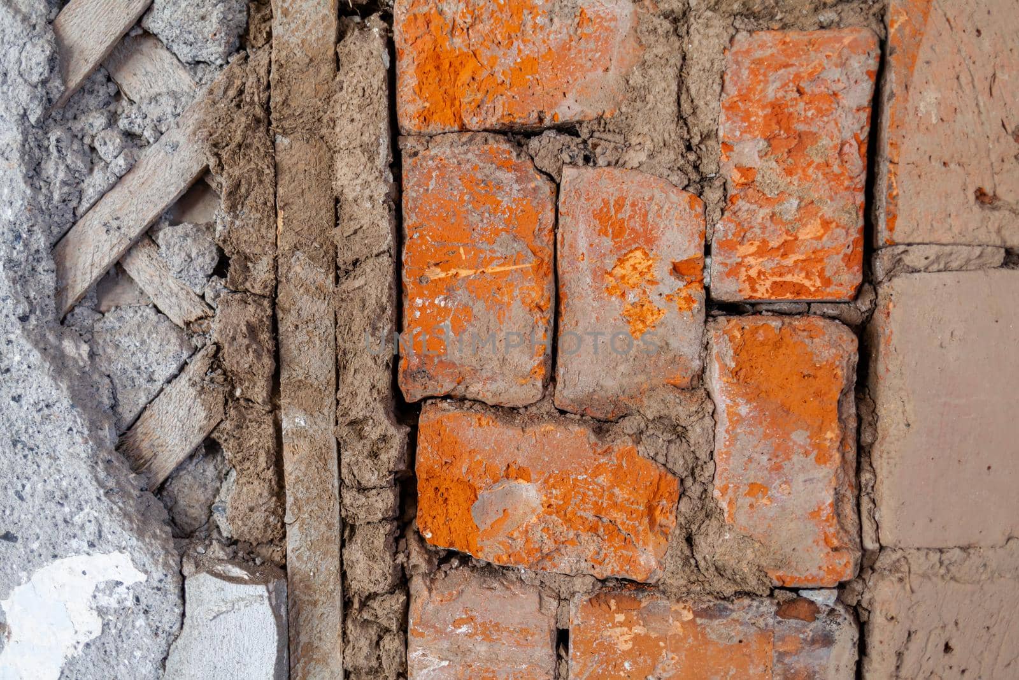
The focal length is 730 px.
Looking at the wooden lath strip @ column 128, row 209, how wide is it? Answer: 2.5 centimeters
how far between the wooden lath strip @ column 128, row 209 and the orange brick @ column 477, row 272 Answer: 16.8 centimeters
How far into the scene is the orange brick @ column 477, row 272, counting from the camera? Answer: 32.5 centimeters
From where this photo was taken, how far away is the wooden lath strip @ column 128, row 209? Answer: 34.2 centimeters
